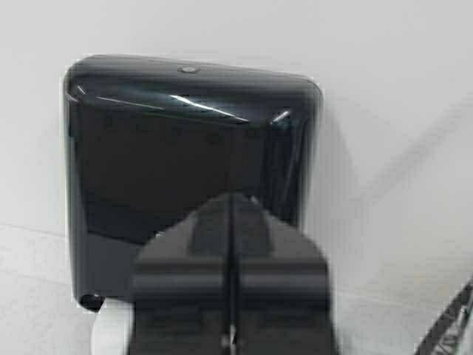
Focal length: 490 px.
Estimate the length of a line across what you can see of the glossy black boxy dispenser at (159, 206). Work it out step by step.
True size ~ 29.0 cm
Endpoints: (68, 209), (305, 202)
Size in the image = sqrt((305 - 68)**2 + (209 - 202)**2) = 237 px
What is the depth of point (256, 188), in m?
0.54
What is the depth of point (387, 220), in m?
0.69
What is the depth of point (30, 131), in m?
0.76
